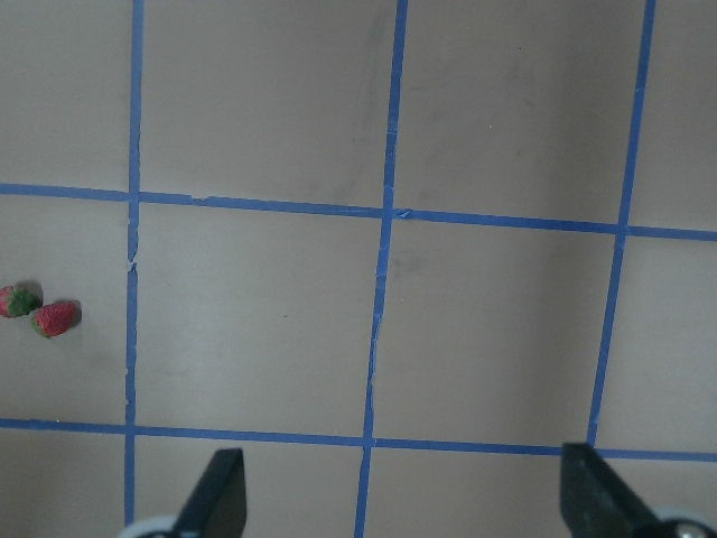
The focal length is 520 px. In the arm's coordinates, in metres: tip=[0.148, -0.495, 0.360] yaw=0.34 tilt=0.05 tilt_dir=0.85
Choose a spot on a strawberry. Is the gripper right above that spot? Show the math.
Strawberry: pixel (53, 319)
Spot straight below the gripper: (360, 300)
Error right in the picture ≈ -0.288 m
Error up in the picture ≈ -0.005 m
Picture right, in the arm's axes = (cos(yaw), sin(yaw)) = (cos(0.34), sin(0.34)) = (0.943, 0.333)
Picture up, in the arm's axes = (-sin(yaw), cos(yaw)) = (-0.333, 0.943)
Move = error right × picture right + error up × picture up = -0.288 × (0.943, 0.333) + (-0.005) × (-0.333, 0.943) = (-0.270, -0.101) m
New position = tip + move = (0.148, -0.495) + (-0.270, -0.101) = (-0.122, -0.596) m
Length of the move = √((-0.270)² + (-0.101)²) = 0.288 m
Lined up (within 0.02 m)? 0.288 ≥ 0.02, so no
